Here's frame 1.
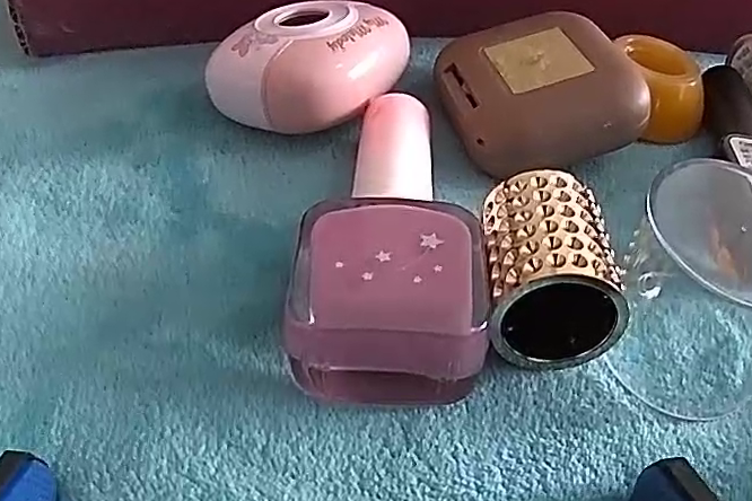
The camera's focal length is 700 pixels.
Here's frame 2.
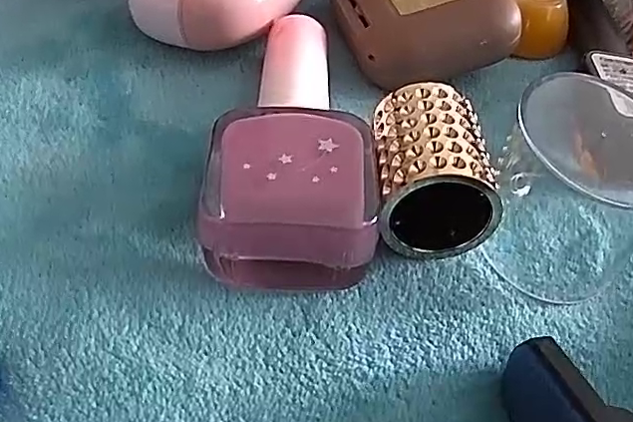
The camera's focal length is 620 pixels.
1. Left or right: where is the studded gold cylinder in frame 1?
Right
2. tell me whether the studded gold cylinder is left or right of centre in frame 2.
Right
